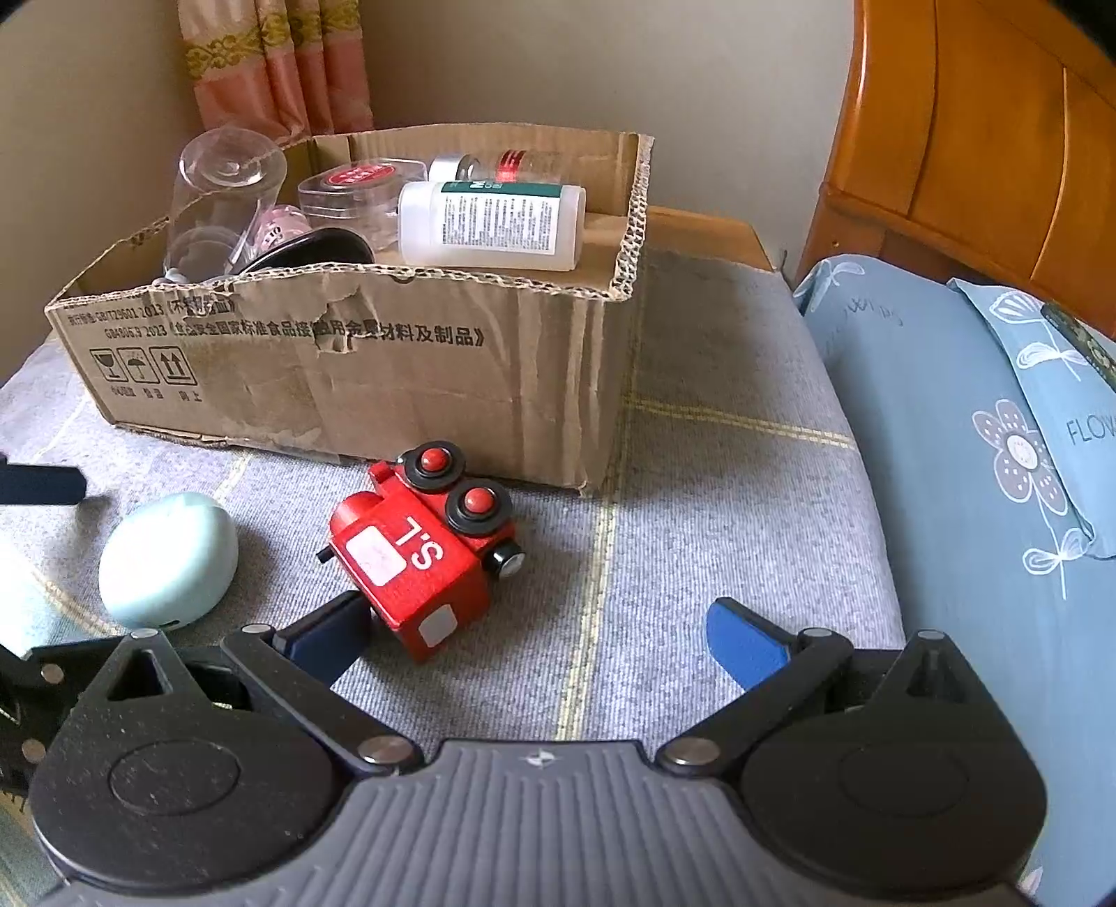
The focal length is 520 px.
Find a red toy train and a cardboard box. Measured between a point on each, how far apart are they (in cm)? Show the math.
Red toy train: pixel (420, 543), depth ≈ 12.4 cm
Cardboard box: pixel (354, 360), depth ≈ 14.2 cm
Gap across the image ≈ 5.6 cm
Depth gap = 14.2 − 12.4 = 1.8 cm
Straight-line distance = √(gap across the image² + depth gap²) = √(5.6² + 1.8²) = 5.9 cm
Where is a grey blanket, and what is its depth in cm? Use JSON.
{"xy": [738, 489], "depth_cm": 18.2}
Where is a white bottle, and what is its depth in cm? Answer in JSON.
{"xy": [451, 225], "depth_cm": 20.8}
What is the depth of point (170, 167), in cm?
48.3
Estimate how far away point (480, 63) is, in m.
0.651
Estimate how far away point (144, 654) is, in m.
0.070
